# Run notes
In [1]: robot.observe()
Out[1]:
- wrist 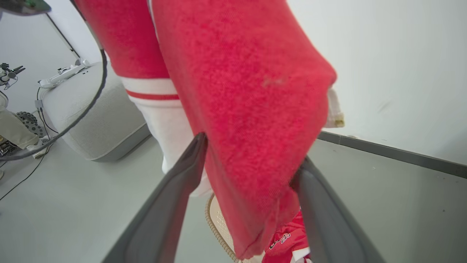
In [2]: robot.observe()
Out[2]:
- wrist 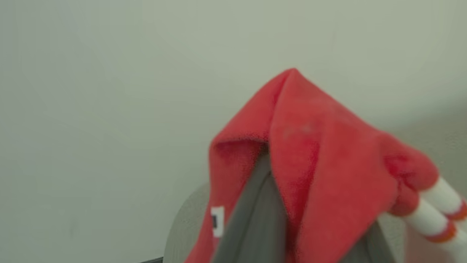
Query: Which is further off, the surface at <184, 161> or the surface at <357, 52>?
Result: surface at <184, 161>
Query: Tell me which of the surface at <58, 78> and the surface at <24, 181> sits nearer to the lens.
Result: surface at <58, 78>
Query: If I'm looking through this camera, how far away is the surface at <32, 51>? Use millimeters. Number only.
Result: 424
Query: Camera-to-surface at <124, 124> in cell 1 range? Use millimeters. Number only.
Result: 657
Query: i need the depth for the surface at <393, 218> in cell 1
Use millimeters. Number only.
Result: 360
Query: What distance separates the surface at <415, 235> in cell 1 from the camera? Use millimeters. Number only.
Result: 328
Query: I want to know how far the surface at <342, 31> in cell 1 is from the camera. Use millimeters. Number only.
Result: 354
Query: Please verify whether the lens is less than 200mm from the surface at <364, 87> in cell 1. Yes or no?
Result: no
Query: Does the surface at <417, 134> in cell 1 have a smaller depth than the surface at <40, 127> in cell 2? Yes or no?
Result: yes
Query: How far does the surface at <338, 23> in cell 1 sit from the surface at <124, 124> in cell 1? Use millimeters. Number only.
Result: 707
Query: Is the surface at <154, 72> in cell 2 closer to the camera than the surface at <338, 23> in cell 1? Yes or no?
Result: no
